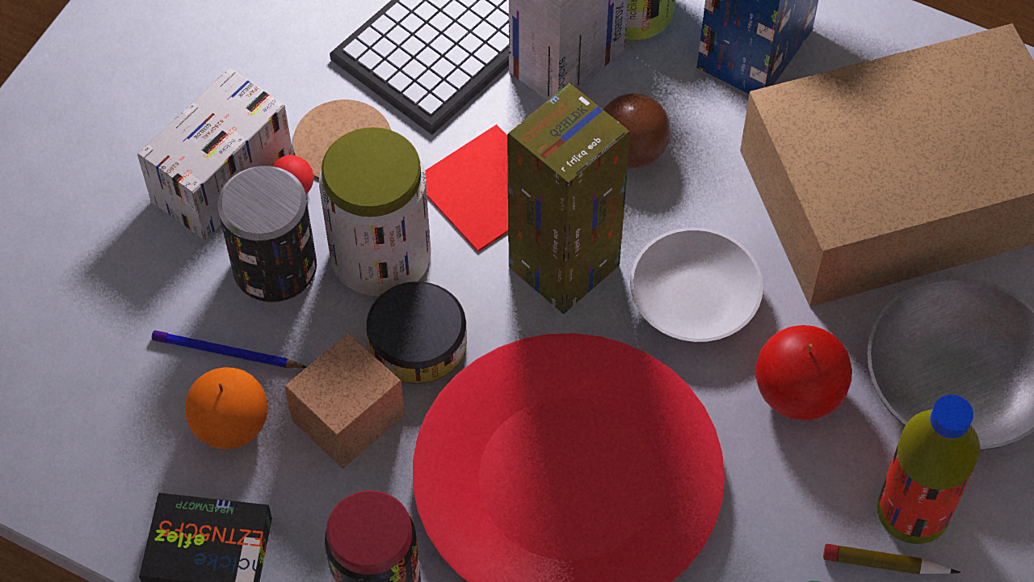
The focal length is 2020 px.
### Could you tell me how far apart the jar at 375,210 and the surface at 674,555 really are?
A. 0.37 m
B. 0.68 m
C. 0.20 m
A

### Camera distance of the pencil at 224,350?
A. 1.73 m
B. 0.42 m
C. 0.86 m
A

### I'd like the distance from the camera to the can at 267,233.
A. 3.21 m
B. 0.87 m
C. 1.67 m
C

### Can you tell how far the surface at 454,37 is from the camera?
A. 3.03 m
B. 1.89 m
B

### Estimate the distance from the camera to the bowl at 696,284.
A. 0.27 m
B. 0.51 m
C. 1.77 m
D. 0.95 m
C

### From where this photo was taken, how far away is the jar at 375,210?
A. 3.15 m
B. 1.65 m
B

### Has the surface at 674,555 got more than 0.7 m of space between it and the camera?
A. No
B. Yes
B

